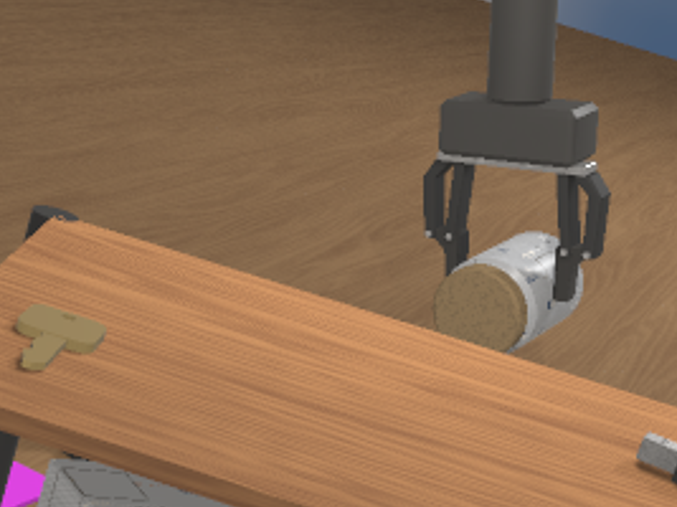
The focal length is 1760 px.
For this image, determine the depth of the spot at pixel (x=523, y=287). about 1.16 metres
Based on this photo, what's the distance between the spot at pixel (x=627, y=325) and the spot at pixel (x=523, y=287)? about 0.62 metres
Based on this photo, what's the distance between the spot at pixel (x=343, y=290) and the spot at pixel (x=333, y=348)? about 0.99 metres
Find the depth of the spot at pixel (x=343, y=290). about 1.55 metres
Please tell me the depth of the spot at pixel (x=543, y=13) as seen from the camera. about 1.14 metres
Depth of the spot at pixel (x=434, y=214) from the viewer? about 1.21 metres
